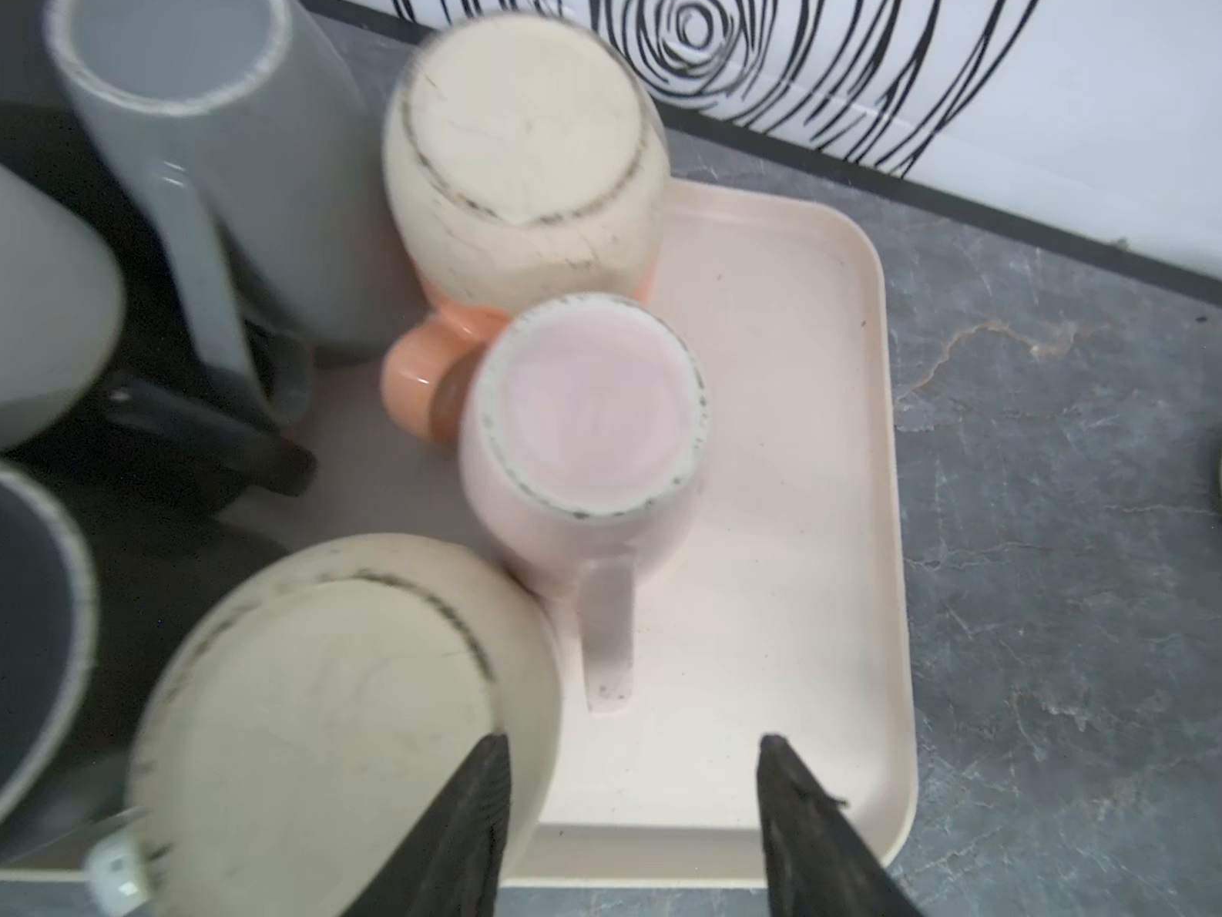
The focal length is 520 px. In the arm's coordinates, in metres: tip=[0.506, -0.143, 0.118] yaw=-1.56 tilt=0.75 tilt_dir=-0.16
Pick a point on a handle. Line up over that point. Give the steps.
Handle: pixel (605, 578)
Spot straight below the gripper: (584, 687)
Offset right in the image ≈ -0.002 m
Offset up in the image ≈ 0.032 m
Image right, in the arm's axes = (cos(yaw), sin(yaw)) = (cos(-1.56), sin(-1.56)) = (0.011, -1.000)
Image up, in the arm's axes = (-sin(yaw), cos(yaw)) = (1.000, 0.011)
Move = offset right × image right + offset up × image up = -0.002 × (0.011, -1.000) + 0.032 × (1.000, 0.011) = (0.032, 0.002) m
Target = tip + move = (0.506, -0.143) + (0.032, 0.002) = (0.538, -0.141) m
Distance to move = √(0.032² + 0.002²) = 0.032 m
Lined up before the move (within 0.02 m)? 0.032 ≥ 0.02, so no
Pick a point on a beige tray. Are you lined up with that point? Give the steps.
Beige tray: pixel (770, 645)
Spot straight below the gripper: (584, 687)
Offset right in the image ≈ 0.075 m
Offset up in the image ≈ 0.013 m
Image right, in the arm's axes = (cos(yaw), sin(yaw)) = (cos(-1.56), sin(-1.56)) = (0.011, -1.000)
Image up, in the arm's axes = (-sin(yaw), cos(yaw)) = (1.000, 0.011)
Move = offset right × image right + offset up × image up = 0.075 × (0.011, -1.000) + 0.013 × (1.000, 0.011) = (0.014, -0.075) m
Target = tip + move = (0.506, -0.143) + (0.014, -0.075) = (0.520, -0.218) m
Distance to move = √(0.014² + (-0.075)²) = 0.076 m
Lined up (within 0.02 m)? 0.076 ≥ 0.02, so no
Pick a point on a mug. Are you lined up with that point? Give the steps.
Mug: pixel (523, 132)
Spot straight below the gripper: (584, 687)
Offset right in the image ≈ -0.025 m
Offset up in the image ≈ 0.143 m
Image right, in the arm's axes = (cos(yaw), sin(yaw)) = (cos(-1.56), sin(-1.56)) = (0.011, -1.000)
Image up, in the arm's axes = (-sin(yaw), cos(yaw)) = (1.000, 0.011)
Move = offset right × image right + offset up × image up = -0.025 × (0.011, -1.000) + 0.143 × (1.000, 0.011) = (0.143, 0.027) m
Target = tip + move = (0.506, -0.143) + (0.143, 0.027) = (0.649, -0.116) m
Distance to move = √(0.143² + 0.027²) = 0.146 m
Lined up (within 0.02 m)? 0.146 ≥ 0.02, so no
